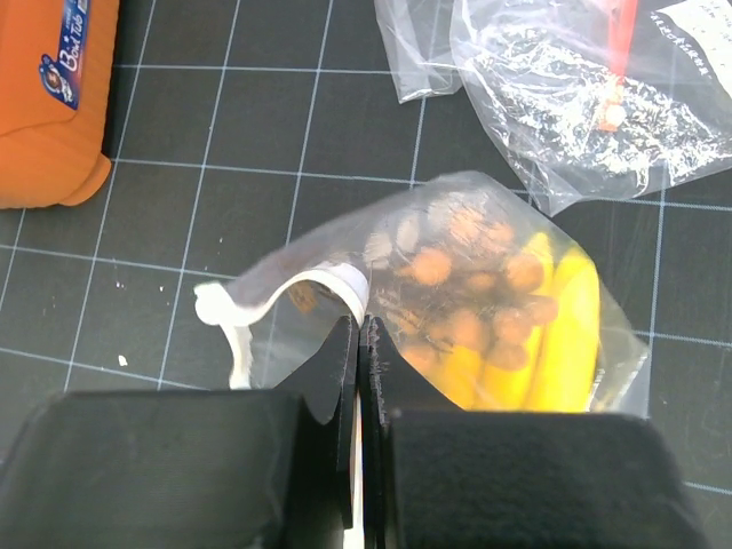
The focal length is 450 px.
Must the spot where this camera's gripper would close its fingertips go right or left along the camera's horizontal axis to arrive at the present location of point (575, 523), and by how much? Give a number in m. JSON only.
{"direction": "right", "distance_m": 0.016}

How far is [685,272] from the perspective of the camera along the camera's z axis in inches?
13.95

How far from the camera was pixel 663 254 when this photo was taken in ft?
1.179

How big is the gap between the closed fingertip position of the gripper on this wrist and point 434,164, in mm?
289

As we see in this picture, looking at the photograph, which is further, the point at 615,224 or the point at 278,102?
the point at 278,102

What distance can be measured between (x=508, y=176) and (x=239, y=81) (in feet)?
0.936

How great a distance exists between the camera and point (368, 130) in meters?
0.422

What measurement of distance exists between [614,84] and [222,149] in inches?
14.22

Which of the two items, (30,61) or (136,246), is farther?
(136,246)

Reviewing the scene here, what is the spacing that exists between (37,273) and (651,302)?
590mm

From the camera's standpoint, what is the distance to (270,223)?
0.428 m

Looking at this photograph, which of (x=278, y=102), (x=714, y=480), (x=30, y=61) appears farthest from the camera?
(x=278, y=102)

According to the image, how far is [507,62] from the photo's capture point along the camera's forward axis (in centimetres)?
37.4

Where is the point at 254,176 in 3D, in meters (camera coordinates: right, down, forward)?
(-0.111, -0.095, 0.438)

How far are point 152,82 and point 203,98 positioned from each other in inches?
2.59

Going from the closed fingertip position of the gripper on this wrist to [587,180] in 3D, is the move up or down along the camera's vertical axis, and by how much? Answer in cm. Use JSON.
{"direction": "up", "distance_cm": 9.5}

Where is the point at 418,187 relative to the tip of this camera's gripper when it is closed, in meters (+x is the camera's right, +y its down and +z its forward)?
(0.048, -0.096, 0.256)

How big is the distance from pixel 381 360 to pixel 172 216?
40.9cm

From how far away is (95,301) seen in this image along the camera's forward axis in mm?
452

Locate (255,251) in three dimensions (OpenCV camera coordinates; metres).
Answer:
(-0.107, -0.022, 0.427)

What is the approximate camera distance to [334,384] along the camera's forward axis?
86 mm

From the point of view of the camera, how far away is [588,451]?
3.2 cm

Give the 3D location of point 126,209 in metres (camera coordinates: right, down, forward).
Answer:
(-0.250, -0.066, 0.460)

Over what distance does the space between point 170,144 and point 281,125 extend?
0.122 m

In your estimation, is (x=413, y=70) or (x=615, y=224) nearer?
(x=615, y=224)

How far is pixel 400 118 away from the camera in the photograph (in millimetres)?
418

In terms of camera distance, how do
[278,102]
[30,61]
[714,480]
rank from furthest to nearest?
1. [278,102]
2. [30,61]
3. [714,480]
